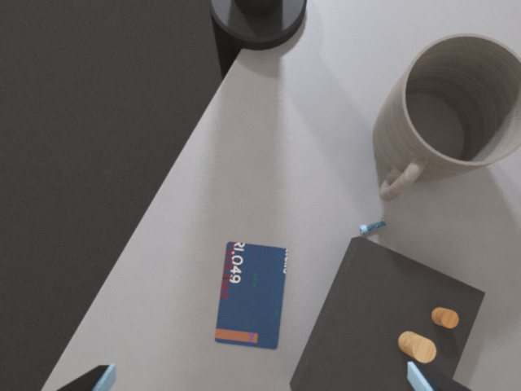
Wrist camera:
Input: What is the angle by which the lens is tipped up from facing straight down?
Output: 8 degrees
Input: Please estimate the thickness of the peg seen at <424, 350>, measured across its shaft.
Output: 1.7 centimeters
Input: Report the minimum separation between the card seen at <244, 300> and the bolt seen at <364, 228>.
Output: 6.6 centimeters
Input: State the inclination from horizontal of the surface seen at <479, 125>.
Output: 86 degrees
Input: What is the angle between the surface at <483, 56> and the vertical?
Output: 1 degree
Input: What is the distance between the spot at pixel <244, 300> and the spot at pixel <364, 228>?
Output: 12.0 centimeters
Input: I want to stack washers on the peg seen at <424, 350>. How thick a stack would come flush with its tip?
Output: 3.5 centimeters
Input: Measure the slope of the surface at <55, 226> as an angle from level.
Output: 0 degrees
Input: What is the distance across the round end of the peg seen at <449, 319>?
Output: 1.3 centimeters
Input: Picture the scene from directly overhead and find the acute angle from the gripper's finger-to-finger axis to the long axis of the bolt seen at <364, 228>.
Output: 17 degrees
